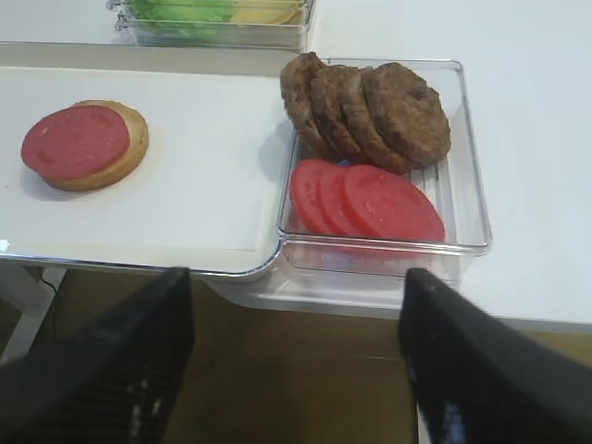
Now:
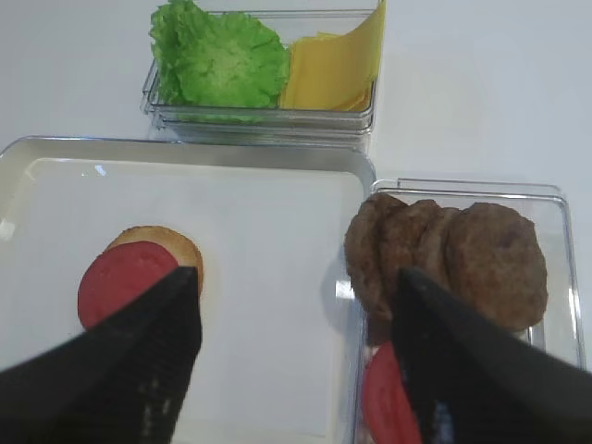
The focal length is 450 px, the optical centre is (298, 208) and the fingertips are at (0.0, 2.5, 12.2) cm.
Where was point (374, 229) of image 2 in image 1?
[306, 71]
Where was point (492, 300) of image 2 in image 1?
[403, 121]
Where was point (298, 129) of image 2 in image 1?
[244, 36]
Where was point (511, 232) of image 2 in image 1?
[419, 91]
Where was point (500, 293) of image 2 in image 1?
[410, 122]
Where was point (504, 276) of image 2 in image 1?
[414, 115]
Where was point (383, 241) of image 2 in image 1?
[313, 77]
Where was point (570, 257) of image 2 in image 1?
[468, 119]
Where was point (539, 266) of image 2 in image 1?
[443, 123]
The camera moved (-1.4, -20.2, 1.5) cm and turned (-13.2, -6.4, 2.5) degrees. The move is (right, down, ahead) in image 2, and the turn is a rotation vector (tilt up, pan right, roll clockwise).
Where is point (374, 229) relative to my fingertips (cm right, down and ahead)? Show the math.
Same point in image 1: (306, 71)
Lens distortion: small
Without the rotation = (306, 71) rotated by (13.2, 6.4, -2.5) degrees = (351, -56)
Disparity in y = -56 - 229 = -285 px
Pixels from centre = -56 - 208 = -264 px
Depth = (focal length × move down - pixels from centre × move ahead) / disparity = (450 × (-20.2) - (-264) × 1.5) / (-285) = (-9090 - (-396)) / (-285) = -8694 / (-285) = 30.5 cm
Right of the camera = (x - centre x) × depth / focal length = (374 - 298) × 30.5 / 450 = 5.2 cm
Down from the camera = (y - centre y) × depth / focal length = (229 - 208) × 30.5 / 450 = 1.4 cm
Offset = (right, down, depth) - fingertips = (5.2, 1.4, 30.5) - (0.0, 2.5, 12.2) = (5.2, -1.1, 18.3) cm
Between the fingers? no
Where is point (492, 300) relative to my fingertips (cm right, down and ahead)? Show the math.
Same point in image 1: (403, 121)
Lens distortion: small
Without the rotation = (403, 121) rotated by (13.2, 6.4, -2.5) degrees = (462, -5)
Disparity in y = -5 - 300 = -305 px
Pixels from centre = -5 - 208 = -213 px
Depth = (focal length × move down - pixels from centre × move ahead) / disparity = (450 × (-20.2) - (-213) × 1.5) / (-305) = (-9090 - (-319.5)) / (-305) = -8770.5 / (-305) = 28.8 cm
Right of the camera = (x - centre x) × depth / focal length = (492 - 298) × 28.8 / 450 = 12.4 cm
Down from the camera = (y - centre y) × depth / focal length = (300 - 208) × 28.8 / 450 = 5.9 cm
Offset = (right, down, depth) - fingertips = (12.4, 5.9, 28.8) - (0.0, 2.5, 12.2) = (12.4, 3.4, 16.6) cm
Between the fingers? no
